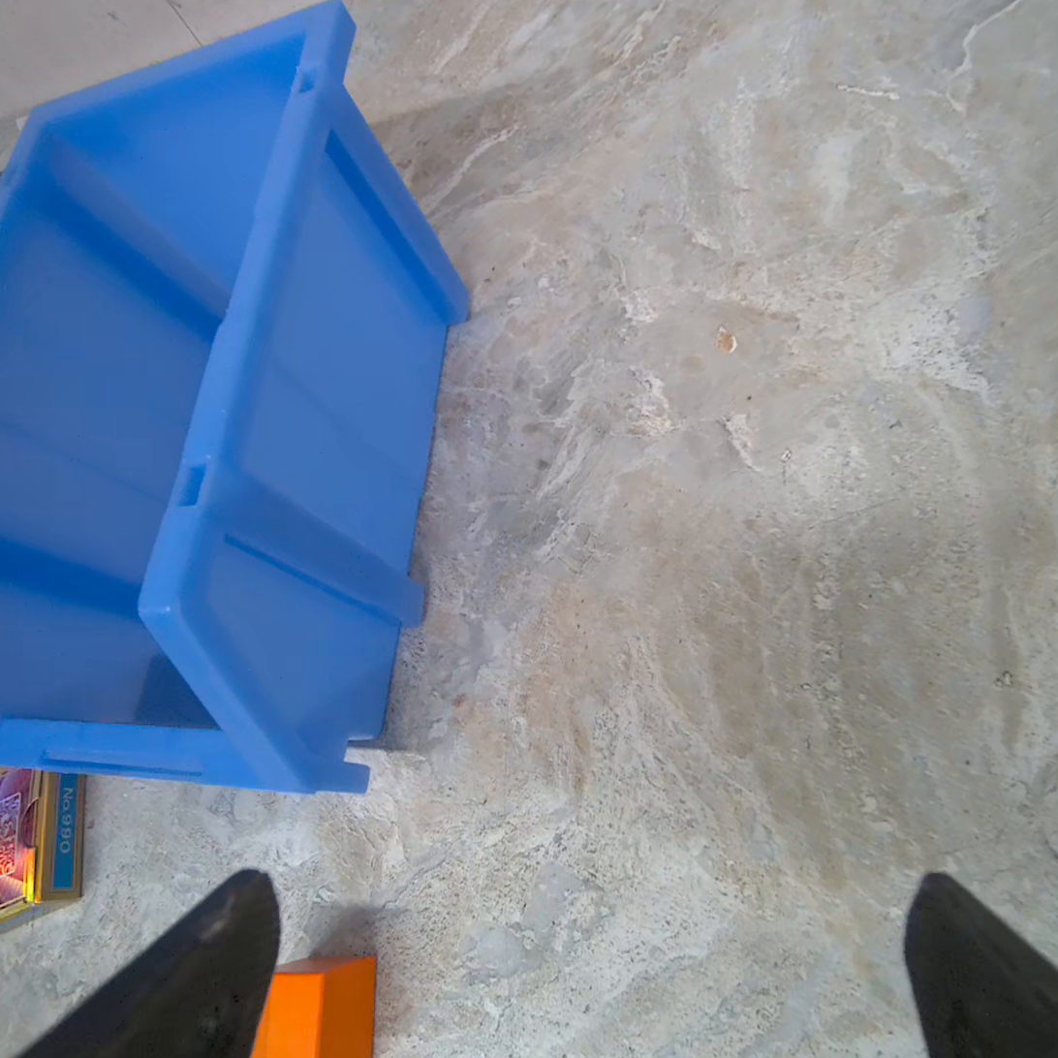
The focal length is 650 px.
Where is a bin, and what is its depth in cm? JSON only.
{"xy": [111, 579], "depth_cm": 28.5}
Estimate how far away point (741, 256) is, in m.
0.276
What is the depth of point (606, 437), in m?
0.266
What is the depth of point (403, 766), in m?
0.245
